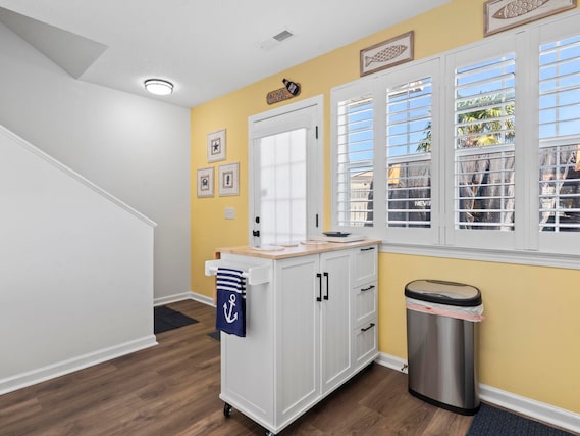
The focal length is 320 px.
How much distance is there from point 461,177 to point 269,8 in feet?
6.03

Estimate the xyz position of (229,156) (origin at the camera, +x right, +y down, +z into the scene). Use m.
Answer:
(-0.76, -0.77, 3.97)

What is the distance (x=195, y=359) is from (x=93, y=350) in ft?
2.83

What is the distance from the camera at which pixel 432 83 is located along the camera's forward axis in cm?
239

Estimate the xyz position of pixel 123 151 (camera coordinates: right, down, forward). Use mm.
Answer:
(-2097, -835, 3947)

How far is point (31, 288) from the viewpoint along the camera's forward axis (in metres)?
2.32

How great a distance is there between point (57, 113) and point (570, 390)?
4.95 m

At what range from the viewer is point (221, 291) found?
188cm

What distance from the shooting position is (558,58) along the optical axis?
1.94m

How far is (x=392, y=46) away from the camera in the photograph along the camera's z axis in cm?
259

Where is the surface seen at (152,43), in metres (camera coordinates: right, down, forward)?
(-1.23, -1.55, 2.79)

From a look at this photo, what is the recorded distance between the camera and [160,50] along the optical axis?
115 inches

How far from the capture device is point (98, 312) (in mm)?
2684

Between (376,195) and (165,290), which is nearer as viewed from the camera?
(376,195)

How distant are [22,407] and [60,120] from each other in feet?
9.29

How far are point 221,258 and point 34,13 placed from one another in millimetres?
2377

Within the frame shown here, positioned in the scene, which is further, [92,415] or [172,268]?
[172,268]

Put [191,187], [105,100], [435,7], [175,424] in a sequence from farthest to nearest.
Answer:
[191,187]
[105,100]
[435,7]
[175,424]

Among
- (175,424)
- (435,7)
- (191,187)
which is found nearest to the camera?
(175,424)

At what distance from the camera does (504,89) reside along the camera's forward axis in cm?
211

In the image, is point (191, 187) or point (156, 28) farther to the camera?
point (191, 187)

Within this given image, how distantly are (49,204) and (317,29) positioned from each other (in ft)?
8.35

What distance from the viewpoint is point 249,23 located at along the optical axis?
8.28 ft
